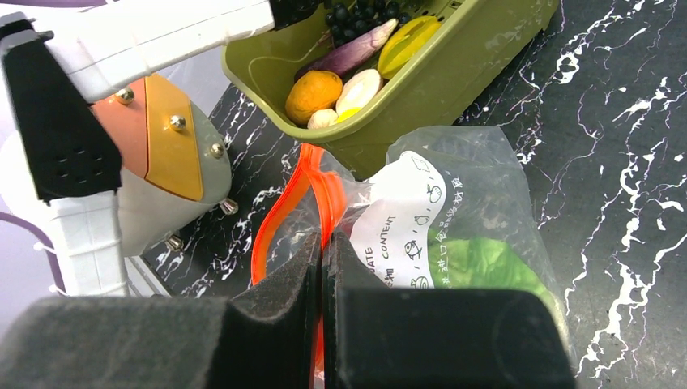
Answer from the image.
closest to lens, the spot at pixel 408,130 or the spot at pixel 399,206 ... The spot at pixel 399,206
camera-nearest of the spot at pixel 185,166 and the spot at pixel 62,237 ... The spot at pixel 62,237
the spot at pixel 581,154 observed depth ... 36.3 cm
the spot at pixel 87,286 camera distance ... 35.7 cm
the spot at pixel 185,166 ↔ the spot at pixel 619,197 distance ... 50.0 cm
